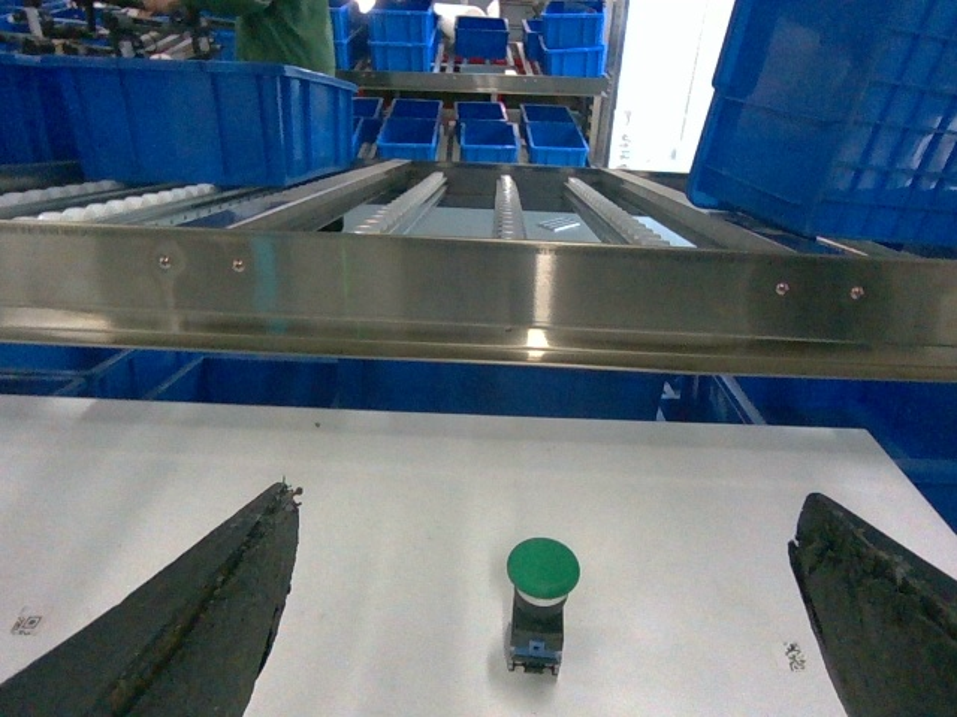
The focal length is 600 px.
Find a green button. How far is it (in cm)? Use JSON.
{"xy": [543, 566], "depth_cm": 31.0}
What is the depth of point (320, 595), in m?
0.38
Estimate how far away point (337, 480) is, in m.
0.47
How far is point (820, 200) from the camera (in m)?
0.48
